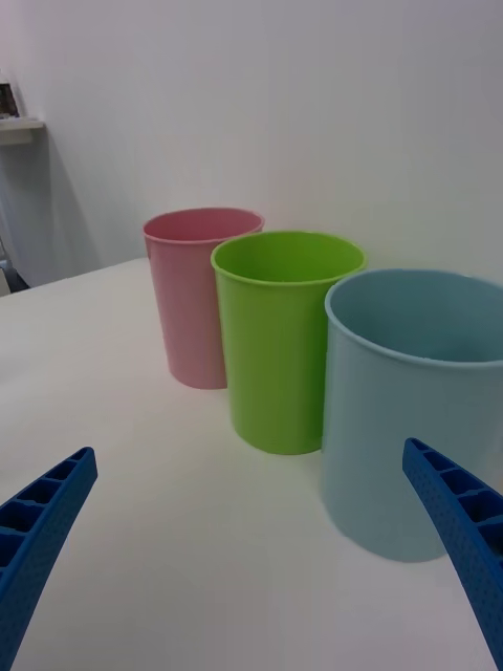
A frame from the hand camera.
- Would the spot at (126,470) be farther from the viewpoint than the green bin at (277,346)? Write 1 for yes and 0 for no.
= 1
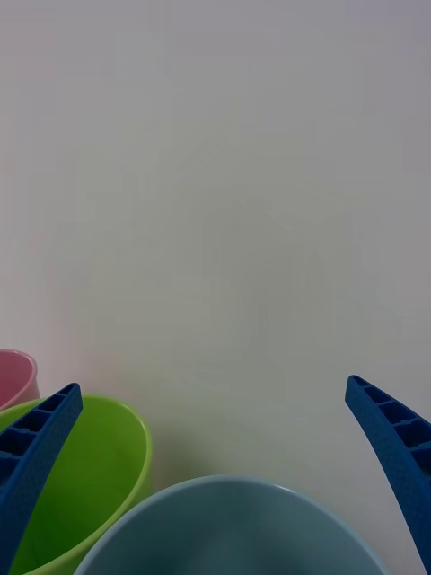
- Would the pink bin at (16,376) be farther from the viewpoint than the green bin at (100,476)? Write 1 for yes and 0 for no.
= 1
